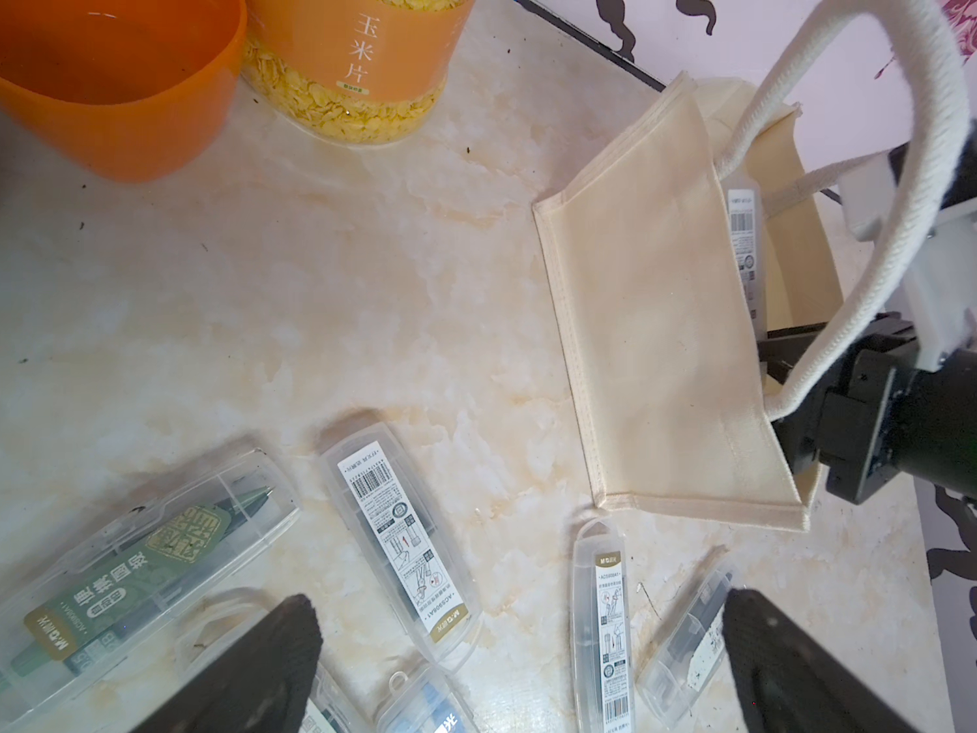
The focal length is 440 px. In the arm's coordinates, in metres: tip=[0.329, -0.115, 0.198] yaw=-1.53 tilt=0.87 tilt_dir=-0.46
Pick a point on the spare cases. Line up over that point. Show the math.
Spare cases: pixel (402, 542)
Where the gripper would land: (362, 549)
Error right in the picture ≈ 0.020 m
Error up in the picture ≈ 0.003 m
Picture right, in the arm's axes = (cos(yaw), sin(yaw)) = (cos(-1.53), sin(-1.53)) = (0.041, -0.999)
Picture up, in the arm's axes = (-sin(yaw), cos(yaw)) = (0.999, 0.041)
Move = error right × picture right + error up × picture up = 0.020 × (0.041, -0.999) + 0.003 × (0.999, 0.041) = (0.004, -0.020) m
Target = tip + move = (0.329, -0.115) + (0.004, -0.020) = (0.333, -0.135) m
Length of the move = √(0.004² + (-0.020)²) = 0.02040 m
Lined up already (within 0.02 m)? 0.02040 ≥ 0.02, so no
